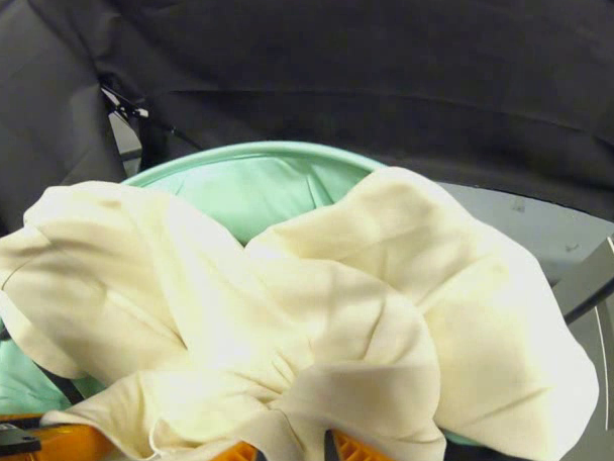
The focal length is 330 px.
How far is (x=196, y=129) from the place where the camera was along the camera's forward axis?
35.77 inches

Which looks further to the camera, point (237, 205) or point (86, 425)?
point (237, 205)

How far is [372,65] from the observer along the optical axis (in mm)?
662

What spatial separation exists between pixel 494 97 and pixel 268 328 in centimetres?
82.5

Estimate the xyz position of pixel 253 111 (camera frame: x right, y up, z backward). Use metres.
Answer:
(-0.139, 0.383, -0.837)

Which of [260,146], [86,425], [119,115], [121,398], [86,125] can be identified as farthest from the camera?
[119,115]

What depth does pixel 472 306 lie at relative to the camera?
15.1cm

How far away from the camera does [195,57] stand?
2.233ft

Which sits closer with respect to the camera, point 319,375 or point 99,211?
point 319,375

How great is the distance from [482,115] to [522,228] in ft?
1.236

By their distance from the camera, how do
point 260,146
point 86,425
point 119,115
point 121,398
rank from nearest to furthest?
point 86,425 < point 121,398 < point 260,146 < point 119,115

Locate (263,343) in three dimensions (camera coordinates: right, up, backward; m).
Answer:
(-0.024, -0.070, -0.165)

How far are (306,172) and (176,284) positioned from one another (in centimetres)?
12.7

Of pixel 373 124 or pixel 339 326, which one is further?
pixel 373 124

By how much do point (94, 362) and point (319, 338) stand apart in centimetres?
15.2

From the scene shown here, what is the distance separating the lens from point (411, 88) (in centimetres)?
69.6

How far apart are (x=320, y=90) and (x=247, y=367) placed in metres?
0.775

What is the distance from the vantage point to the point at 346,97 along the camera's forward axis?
0.760 metres

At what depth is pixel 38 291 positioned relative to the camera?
0.153 metres

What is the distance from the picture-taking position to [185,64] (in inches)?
27.60

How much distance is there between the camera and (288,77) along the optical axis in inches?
28.66

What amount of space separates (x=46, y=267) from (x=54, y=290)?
0.018 meters

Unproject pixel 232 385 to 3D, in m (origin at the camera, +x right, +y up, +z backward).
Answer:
(-0.040, -0.094, -0.151)
